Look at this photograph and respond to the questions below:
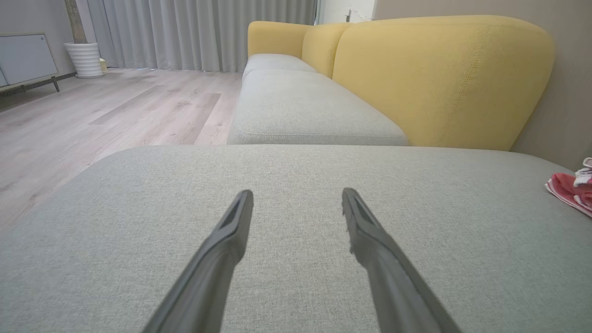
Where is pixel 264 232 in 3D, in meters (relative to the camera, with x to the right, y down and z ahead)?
(-0.036, 0.064, 0.253)

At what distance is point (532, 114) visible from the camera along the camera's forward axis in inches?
25.59

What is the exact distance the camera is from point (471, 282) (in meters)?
0.220

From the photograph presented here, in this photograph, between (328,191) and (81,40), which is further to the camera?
(81,40)

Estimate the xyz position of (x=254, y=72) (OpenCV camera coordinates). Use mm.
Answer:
(-255, -630, 1363)

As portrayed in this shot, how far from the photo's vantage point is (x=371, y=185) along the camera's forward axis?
0.341 meters

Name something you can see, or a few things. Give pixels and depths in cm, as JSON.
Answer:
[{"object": "white ribbed planter", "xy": [85, 58], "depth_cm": 240.7}]

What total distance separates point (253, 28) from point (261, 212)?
279.5 centimetres

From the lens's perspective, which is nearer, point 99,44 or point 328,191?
point 328,191

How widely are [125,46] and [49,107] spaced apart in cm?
201.1

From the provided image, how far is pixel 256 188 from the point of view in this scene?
0.318 meters

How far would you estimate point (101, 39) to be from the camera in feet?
9.696

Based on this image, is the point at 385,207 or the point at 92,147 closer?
the point at 385,207

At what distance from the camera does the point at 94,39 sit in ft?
9.432

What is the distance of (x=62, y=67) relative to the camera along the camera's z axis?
7.616 ft

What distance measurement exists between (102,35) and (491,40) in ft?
13.984

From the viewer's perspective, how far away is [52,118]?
1.431 meters

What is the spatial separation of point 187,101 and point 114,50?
2.246 meters
